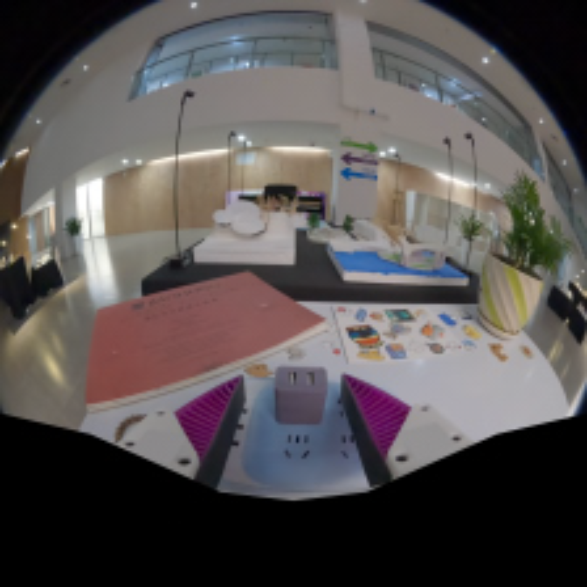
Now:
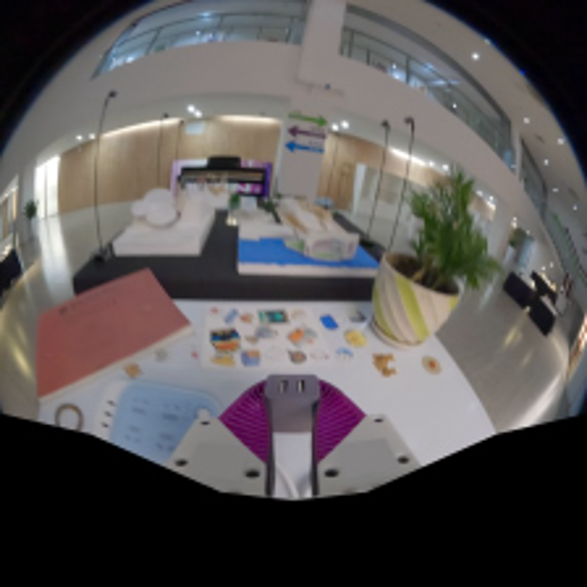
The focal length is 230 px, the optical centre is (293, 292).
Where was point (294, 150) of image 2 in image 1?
[350, 178]
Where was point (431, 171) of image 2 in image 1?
[474, 191]
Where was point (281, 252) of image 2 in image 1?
[379, 263]
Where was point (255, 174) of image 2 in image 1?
[313, 202]
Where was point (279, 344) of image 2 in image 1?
[416, 338]
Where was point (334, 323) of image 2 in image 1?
[450, 320]
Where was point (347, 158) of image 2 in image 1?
[396, 185]
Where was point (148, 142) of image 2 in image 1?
[198, 171]
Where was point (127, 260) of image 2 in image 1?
[209, 267]
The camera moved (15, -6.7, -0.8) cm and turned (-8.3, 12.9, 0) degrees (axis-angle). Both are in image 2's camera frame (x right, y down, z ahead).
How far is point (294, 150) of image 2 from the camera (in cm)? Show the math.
Match in image 1: (350, 178)
Lens distortion: too large to triangulate
Estimated depth ≈ 288.3 cm
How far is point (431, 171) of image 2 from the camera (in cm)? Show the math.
Match in image 1: (474, 191)
Lens distortion: too large to triangulate
Estimated depth ≈ 528.8 cm
